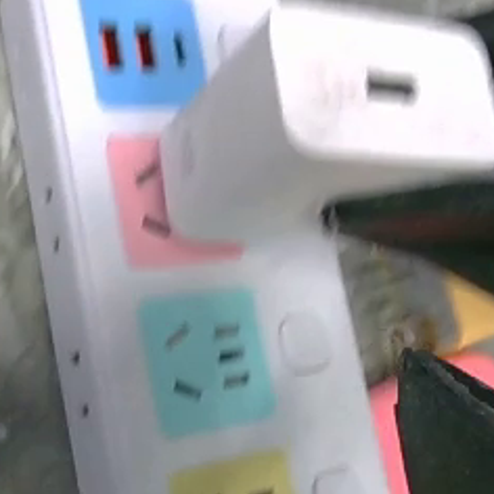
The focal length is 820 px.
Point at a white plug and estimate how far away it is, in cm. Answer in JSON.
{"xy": [340, 103], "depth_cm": 15.6}
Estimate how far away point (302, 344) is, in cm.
21.9
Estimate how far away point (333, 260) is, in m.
0.230
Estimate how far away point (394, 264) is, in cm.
28.1
